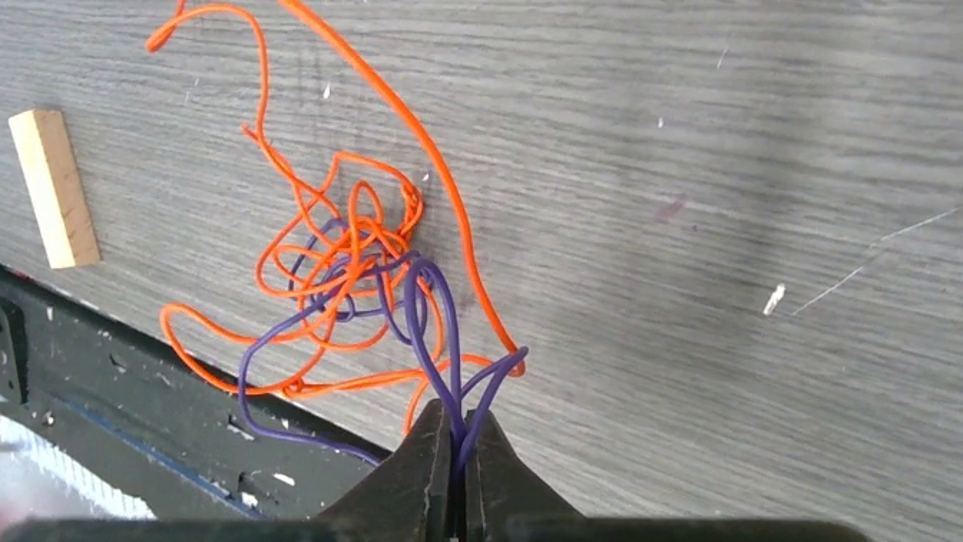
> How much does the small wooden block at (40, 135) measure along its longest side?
Around 7.4 centimetres long.
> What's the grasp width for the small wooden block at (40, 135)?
Looks like 2.6 centimetres.
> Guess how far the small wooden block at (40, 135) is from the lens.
I'd estimate 29.4 centimetres.
